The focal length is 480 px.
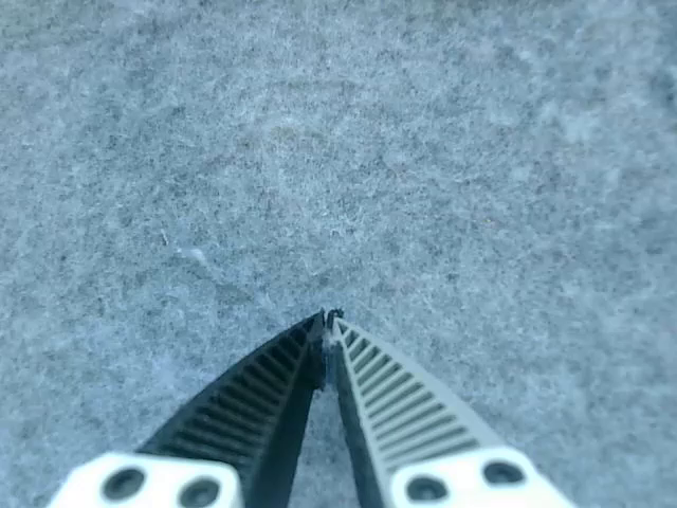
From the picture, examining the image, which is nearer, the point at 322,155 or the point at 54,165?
the point at 322,155

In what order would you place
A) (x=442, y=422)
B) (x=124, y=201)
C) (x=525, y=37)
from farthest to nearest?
(x=124, y=201)
(x=525, y=37)
(x=442, y=422)

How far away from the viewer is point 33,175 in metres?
0.155

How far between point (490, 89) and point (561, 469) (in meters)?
0.091

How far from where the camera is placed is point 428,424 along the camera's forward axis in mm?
86

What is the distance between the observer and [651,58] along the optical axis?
10.9 cm

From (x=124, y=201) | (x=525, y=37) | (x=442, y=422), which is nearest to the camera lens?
(x=442, y=422)

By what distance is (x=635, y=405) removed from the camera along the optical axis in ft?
0.354

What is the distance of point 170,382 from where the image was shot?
5.31 inches

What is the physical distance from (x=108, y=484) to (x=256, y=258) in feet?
0.232

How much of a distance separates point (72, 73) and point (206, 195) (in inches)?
2.58

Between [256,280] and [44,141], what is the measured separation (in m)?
0.088

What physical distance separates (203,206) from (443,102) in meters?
0.071

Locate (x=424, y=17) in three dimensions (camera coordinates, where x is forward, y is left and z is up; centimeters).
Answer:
(12.3, -2.2, 6.1)

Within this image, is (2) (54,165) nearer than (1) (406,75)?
No

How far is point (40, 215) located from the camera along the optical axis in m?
0.152

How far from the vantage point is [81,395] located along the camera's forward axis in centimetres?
14.2

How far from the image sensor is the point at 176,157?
14.0cm

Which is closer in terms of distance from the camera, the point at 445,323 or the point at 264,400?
the point at 264,400

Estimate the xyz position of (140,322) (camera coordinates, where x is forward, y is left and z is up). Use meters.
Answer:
(0.139, 0.057, -0.019)

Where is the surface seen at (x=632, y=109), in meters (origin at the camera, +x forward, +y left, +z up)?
(0.110, -0.067, 0.033)

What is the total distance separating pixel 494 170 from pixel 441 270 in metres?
0.027

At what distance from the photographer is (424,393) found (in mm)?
94
